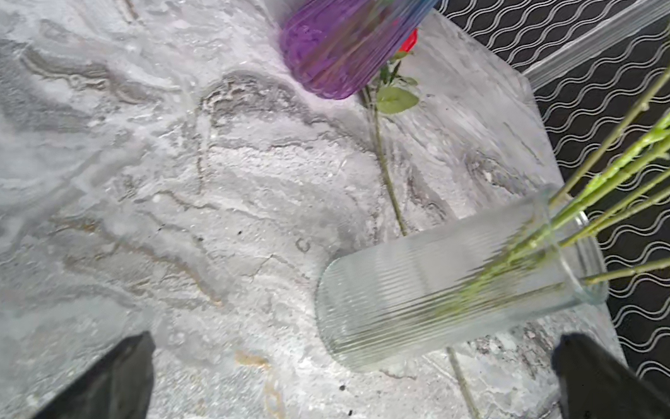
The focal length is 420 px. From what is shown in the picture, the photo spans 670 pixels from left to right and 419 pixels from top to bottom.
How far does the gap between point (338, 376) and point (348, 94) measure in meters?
0.247

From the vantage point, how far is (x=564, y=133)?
89.5cm

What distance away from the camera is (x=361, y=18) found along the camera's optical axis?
36.2 cm

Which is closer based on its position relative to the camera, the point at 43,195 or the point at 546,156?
the point at 43,195

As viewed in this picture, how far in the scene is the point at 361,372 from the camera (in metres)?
0.371

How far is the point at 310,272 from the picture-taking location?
37.3 centimetres

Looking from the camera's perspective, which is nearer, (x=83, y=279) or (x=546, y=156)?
(x=83, y=279)

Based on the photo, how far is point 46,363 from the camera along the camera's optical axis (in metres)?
0.249

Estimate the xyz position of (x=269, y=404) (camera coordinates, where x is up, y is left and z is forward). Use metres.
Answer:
(-0.119, 0.043, 0.320)

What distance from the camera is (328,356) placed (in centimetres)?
36.1

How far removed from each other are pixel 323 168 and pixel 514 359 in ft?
1.032

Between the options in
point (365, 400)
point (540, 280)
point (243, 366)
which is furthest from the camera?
point (365, 400)

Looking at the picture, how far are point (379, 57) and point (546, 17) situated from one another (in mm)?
606

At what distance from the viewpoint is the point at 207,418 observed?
29.3 centimetres

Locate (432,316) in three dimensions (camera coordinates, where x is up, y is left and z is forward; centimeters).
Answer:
(-6.5, -6.7, 30.4)

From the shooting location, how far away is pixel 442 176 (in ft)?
1.810

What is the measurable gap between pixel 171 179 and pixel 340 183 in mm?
166

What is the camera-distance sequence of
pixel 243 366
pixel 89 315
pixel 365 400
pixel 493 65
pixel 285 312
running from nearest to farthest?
pixel 89 315 → pixel 243 366 → pixel 285 312 → pixel 365 400 → pixel 493 65

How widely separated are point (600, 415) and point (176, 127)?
1.031 feet

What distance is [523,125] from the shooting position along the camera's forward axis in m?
0.805

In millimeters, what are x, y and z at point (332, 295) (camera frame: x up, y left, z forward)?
(-61, 1, 359)

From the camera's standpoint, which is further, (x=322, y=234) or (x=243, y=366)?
(x=322, y=234)

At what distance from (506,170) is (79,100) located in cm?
60.3
